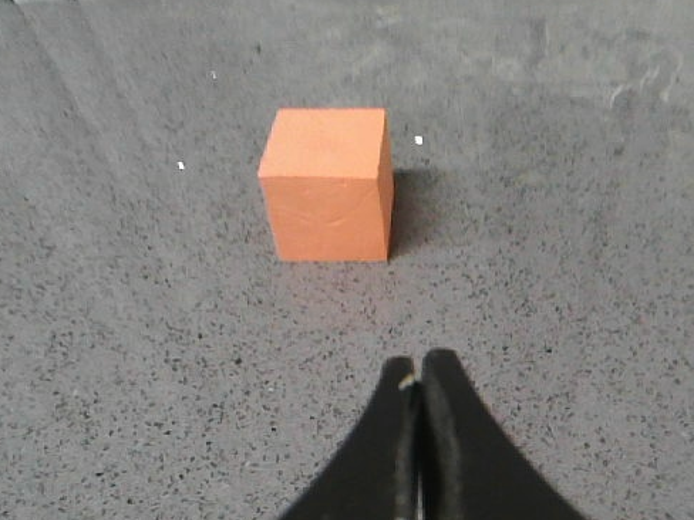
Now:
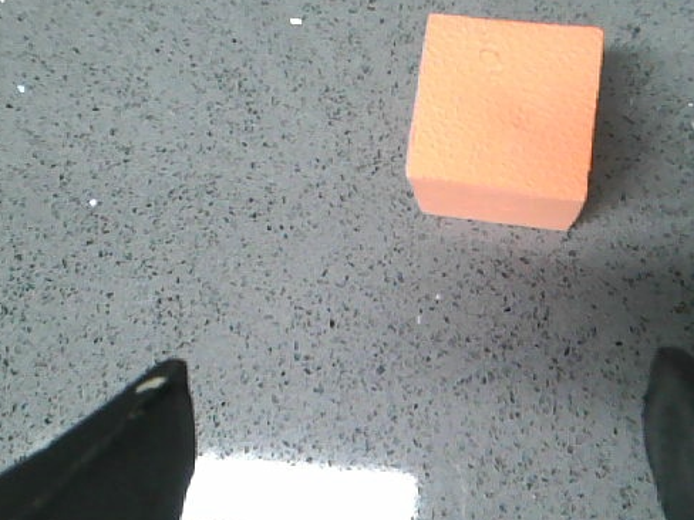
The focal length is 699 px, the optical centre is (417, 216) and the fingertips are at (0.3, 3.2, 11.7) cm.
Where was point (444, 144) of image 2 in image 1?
[285, 160]
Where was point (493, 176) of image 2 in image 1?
[316, 170]
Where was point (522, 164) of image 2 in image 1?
[336, 164]
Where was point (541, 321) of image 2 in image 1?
[369, 315]
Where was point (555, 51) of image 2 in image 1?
[357, 118]
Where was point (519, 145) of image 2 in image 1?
[334, 156]
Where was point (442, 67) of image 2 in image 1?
[286, 129]
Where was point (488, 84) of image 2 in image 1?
[315, 135]
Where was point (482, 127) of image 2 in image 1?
[311, 151]
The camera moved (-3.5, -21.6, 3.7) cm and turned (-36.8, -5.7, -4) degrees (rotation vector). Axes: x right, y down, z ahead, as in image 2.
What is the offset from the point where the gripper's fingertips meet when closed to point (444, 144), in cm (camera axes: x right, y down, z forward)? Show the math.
In image 1: (285, 160)
Lens distortion: small
Without the rotation = (285, 160) rotated by (36.8, 5.7, 4) degrees = (352, -405)
Parallax in y = -405 - 144 = -549 px
Pixels from centre = -405 - 216 = -621 px
Depth = (focal length · move down - pixels from centre · move ahead) / parallax = (699 · (-21.6) - (-621) · 3.7) / (-549) = (-15098.4 - (-2297.7)) / (-549) = -12800.7 / (-549) = 23.3 cm
Right of the camera = (x - centre x) · depth / focal length = (444 - 417) · 23.3 / 699 = 0.9 cm
Down from the camera = (y - centre y) · depth / focal length = (144 - 216) · 23.3 / 699 = -2.4 cm
From the fingertips = (right, down, depth) - fingertips = (0.9, -2.4, 23.3) - (0.3, 3.2, 11.7) = (0.6, -5.6, 11.6) cm
Between the fingers? no
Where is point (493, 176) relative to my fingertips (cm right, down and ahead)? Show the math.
In image 1: (316, 170)
Lens distortion: small
Without the rotation = (316, 170) rotated by (36.8, 5.7, 4) degrees = (392, -386)
Parallax in y = -386 - 176 = -562 px
Pixels from centre = -386 - 216 = -602 px
Depth = (focal length · move down - pixels from centre · move ahead) / parallax = (699 · (-21.6) - (-602) · 3.7) / (-562) = (-15098.4 - (-2227.4)) / (-562) = -12871 / (-562) = 22.9 cm
Right of the camera = (x - centre x) · depth / focal length = (493 - 417) · 22.9 / 699 = 2.5 cm
Down from the camera = (y - centre y) · depth / focal length = (176 - 216) · 22.9 / 699 = -1.3 cm
From the fingertips = (right, down, depth) - fingertips = (2.5, -1.3, 22.9) - (0.3, 3.2, 11.7) = (2.2, -4.5, 11.2) cm
Between the fingers? no
